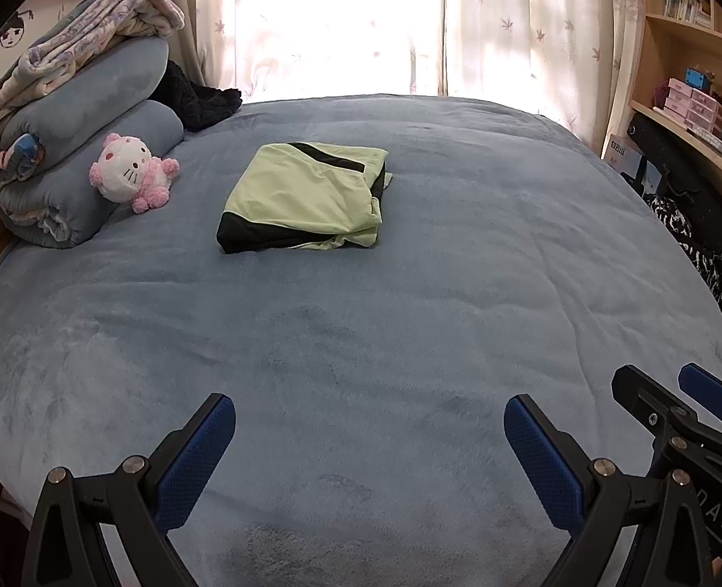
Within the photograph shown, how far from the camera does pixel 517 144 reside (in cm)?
73.1

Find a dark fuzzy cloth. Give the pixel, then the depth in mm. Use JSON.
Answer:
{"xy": [195, 98], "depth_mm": 878}

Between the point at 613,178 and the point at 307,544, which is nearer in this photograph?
the point at 307,544

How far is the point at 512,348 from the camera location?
33.1 centimetres

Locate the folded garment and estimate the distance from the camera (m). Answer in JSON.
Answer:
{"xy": [305, 197], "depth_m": 0.484}

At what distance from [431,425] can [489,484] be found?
80mm

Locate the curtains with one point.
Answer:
[514, 31]

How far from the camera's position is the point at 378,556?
0.20 metres

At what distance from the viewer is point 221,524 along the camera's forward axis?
0.680 feet

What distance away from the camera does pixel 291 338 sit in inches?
13.64

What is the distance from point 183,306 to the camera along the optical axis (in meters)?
0.38

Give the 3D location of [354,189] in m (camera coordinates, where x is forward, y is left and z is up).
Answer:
(0.485, 0.010, 0.162)

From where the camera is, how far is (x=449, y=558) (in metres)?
0.19

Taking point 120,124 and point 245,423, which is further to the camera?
point 120,124

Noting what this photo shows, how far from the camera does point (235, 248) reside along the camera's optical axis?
0.45 m

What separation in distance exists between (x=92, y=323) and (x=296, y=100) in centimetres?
102.6

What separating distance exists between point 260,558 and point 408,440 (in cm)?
17.3

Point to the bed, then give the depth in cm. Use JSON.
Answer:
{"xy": [420, 318], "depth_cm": 36.4}

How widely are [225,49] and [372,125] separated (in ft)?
2.53

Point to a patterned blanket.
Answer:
(81, 40)

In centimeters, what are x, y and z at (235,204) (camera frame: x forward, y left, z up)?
(47.1, 20.0, 14.2)
